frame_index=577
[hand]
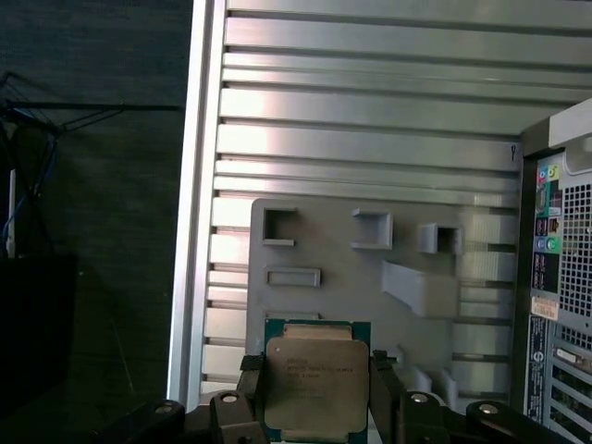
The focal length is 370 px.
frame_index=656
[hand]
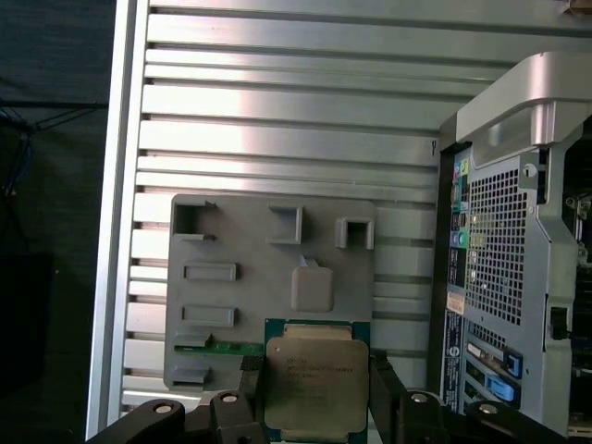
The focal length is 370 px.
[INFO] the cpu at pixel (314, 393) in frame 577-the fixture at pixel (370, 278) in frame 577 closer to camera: the cpu
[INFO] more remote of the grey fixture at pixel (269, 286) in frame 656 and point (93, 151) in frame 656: point (93, 151) in frame 656
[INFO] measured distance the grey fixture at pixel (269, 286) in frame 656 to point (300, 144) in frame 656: 15.8 cm
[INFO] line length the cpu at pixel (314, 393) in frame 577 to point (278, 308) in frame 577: 23.7 cm
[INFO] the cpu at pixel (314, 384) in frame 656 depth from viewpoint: 15.0 cm
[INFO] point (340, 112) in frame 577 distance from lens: 39.9 cm
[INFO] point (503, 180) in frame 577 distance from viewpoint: 39.4 cm
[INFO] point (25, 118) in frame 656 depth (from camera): 119.5 cm
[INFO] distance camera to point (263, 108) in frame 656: 40.1 cm
